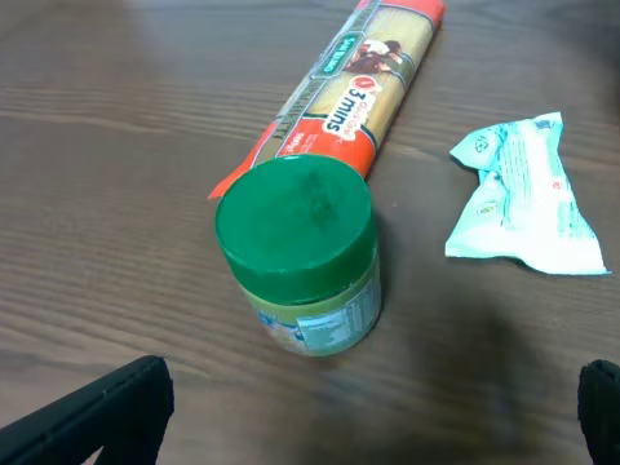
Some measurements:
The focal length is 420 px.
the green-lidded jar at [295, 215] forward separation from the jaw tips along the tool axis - 3 inches
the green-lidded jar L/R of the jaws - left
